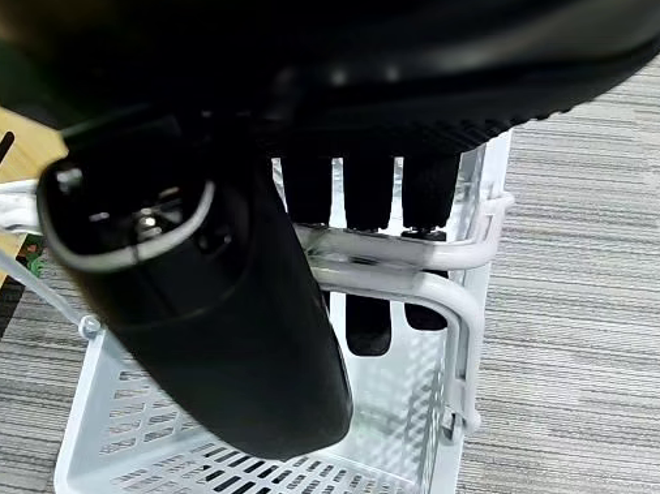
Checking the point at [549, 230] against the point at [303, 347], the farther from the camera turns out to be the point at [549, 230].
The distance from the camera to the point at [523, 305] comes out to 67.7 cm.
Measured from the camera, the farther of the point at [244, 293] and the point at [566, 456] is the point at [566, 456].
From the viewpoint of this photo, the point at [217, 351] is 6.4 cm away.
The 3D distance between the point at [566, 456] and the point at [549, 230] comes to 40.8 cm.
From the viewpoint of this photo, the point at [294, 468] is 32.9 cm away.
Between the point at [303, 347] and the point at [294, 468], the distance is 31.0 cm.
